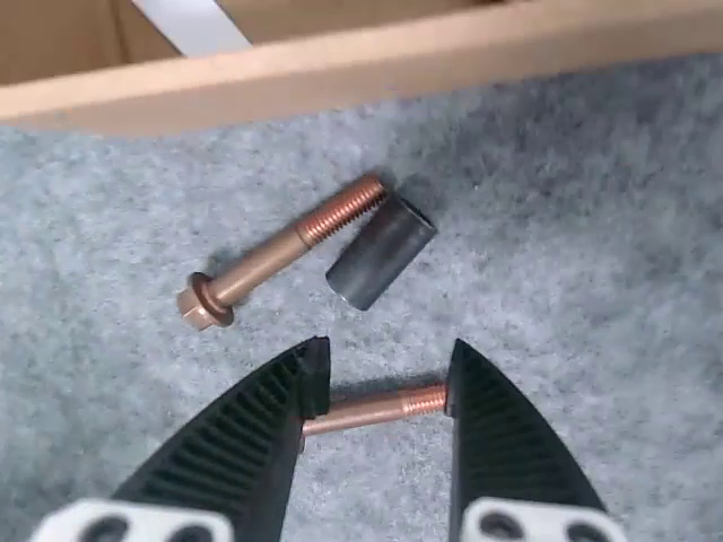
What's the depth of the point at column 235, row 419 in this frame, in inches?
3.9
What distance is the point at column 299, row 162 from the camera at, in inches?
6.5
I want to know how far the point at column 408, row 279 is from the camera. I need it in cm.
17.0
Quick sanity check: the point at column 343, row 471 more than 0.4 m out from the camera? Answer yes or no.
No
